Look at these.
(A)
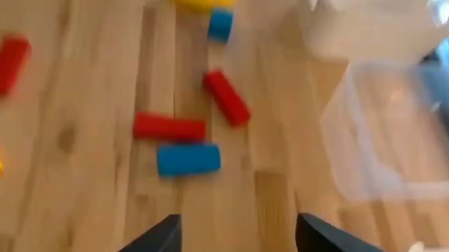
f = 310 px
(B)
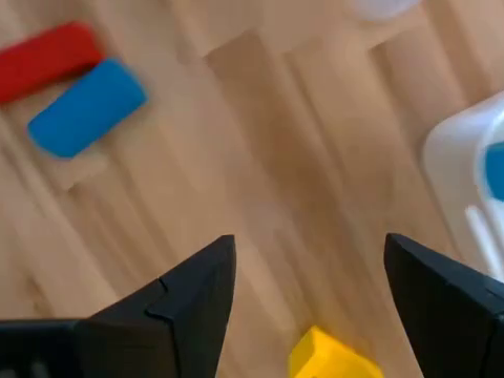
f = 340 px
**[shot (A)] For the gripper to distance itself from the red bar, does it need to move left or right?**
right

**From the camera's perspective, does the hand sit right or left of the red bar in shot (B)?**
right

